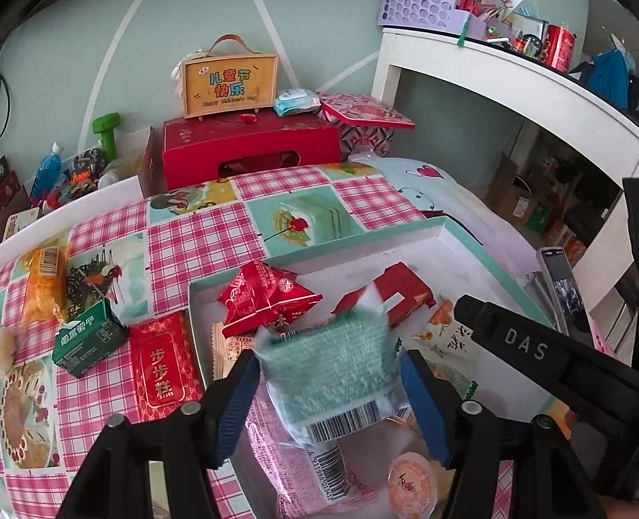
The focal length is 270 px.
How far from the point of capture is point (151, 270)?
9.67 inches

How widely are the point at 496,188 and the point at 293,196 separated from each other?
1.50 m

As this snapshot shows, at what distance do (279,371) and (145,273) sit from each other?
0.22 meters

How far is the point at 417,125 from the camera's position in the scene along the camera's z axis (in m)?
0.88

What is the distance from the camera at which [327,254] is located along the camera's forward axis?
25.8cm

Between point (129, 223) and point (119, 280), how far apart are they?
0.09 metres

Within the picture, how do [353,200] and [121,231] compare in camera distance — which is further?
[353,200]

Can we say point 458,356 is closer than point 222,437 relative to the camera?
No

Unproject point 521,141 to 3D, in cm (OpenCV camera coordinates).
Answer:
(121.5, -76.0, 120.9)

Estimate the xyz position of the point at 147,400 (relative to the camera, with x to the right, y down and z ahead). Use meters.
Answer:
(-0.127, 0.098, 0.149)

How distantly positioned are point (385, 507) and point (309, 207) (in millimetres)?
320

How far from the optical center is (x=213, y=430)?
2.43 inches

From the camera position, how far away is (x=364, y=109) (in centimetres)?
55.1

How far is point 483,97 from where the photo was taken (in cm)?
89.9

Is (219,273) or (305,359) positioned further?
(219,273)

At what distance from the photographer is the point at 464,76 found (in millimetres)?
407

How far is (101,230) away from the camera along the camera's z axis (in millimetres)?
267
